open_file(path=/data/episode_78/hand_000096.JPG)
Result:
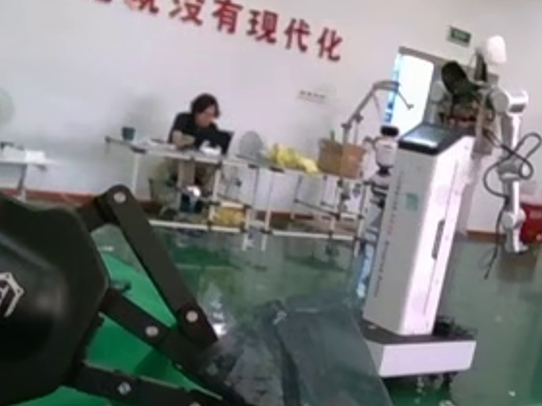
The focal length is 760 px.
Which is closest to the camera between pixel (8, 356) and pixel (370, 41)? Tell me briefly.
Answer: Pixel (8, 356), by the look of it.
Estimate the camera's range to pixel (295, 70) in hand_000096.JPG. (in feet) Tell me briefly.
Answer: Roughly 22.4 feet from the viewpoint.
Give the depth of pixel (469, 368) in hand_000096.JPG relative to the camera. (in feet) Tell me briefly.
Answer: It's roughly 12.5 feet from the lens.
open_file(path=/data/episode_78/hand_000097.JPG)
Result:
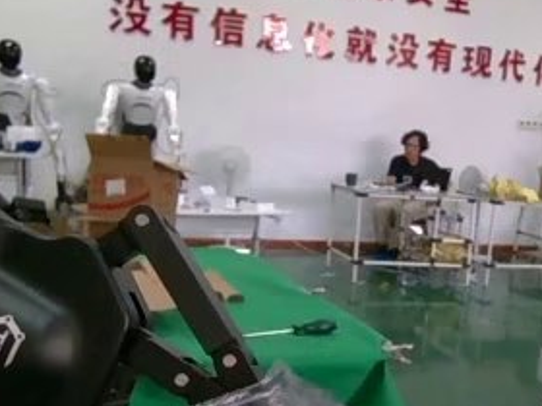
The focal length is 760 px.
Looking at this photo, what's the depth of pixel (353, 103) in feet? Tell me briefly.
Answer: Pixel (353, 103) sits about 20.5 feet away.
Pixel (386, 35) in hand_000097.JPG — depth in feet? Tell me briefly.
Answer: It's about 20.5 feet away.
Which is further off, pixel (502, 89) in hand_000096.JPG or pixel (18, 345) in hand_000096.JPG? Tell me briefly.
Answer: The more distant is pixel (502, 89) in hand_000096.JPG.
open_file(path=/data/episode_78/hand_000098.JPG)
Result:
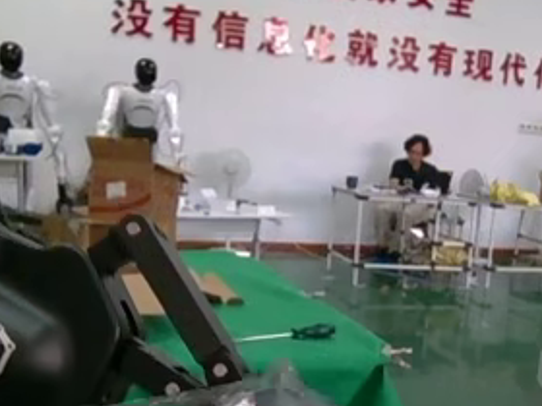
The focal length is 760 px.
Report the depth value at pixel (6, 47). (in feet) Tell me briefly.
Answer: It's about 17.2 feet away.
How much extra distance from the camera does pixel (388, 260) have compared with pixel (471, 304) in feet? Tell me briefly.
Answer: About 2.7 feet further away.
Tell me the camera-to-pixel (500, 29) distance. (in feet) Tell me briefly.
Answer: 21.1 feet or so.
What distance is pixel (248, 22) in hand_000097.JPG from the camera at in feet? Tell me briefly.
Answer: About 19.8 feet.
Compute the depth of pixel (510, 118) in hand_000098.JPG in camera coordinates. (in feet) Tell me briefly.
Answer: Its depth is about 21.3 feet.
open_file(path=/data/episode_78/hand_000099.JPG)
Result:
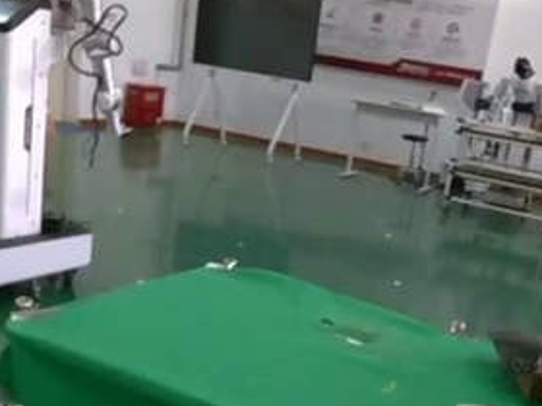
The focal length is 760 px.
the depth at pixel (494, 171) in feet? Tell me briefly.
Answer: That's 21.5 feet.
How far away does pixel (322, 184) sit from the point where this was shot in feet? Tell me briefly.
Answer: Estimated at 22.9 feet.
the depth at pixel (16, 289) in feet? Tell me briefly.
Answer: The camera is 11.0 feet from pixel (16, 289).
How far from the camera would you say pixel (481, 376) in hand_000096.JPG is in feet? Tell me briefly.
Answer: About 12.1 feet.
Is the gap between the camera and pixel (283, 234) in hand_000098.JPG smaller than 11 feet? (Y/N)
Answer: N
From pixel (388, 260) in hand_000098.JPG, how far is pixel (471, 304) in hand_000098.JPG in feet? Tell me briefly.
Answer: It comes to 3.2 feet.
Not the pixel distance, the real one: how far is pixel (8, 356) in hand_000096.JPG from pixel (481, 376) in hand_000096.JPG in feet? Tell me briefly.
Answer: It comes to 12.1 feet.
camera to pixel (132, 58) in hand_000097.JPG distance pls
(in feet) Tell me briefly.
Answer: 19.2 feet, roughly.
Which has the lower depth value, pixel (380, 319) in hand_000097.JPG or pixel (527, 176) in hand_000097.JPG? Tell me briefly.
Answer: It looks like pixel (380, 319) in hand_000097.JPG is nearer.
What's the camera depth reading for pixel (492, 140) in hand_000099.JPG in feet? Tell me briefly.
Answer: Approximately 21.8 feet.
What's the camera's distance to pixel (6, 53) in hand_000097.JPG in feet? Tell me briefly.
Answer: Around 17.2 feet.
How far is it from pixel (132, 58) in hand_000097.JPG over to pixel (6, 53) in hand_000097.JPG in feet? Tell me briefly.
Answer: ~3.0 feet
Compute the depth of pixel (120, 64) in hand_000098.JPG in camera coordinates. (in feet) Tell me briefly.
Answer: 19.1 feet from the camera.
